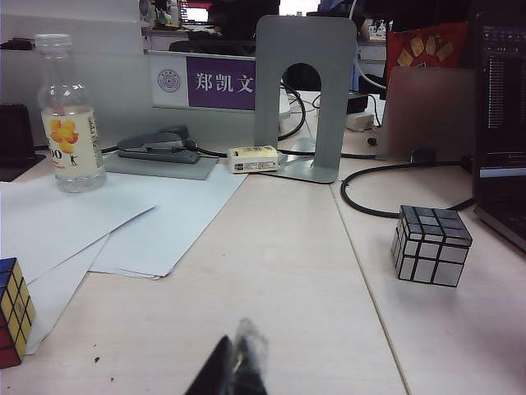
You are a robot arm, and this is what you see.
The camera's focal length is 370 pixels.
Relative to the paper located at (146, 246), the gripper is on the right.
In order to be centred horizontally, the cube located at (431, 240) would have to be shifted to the left.
